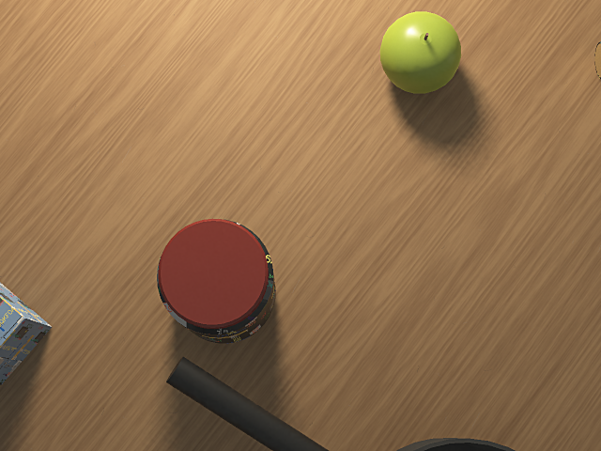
Give an estimate of the distance between the jar seen at (x=217, y=280) and the surface at (x=204, y=378).
Approx. 7.0 cm.
distance camera the jar seen at (x=217, y=280)
Approx. 68.9 cm.
What's the camera depth reading for the surface at (x=383, y=443)?
Approx. 79.3 cm.
What is the distance between the camera and the surface at (x=204, y=378)?
Approx. 68.4 cm.
Depth-wise, the surface at (x=180, y=313) or the surface at (x=217, y=365): which comes first?
The surface at (x=180, y=313).
Find the depth of the surface at (x=413, y=62).
Approx. 79.4 cm.
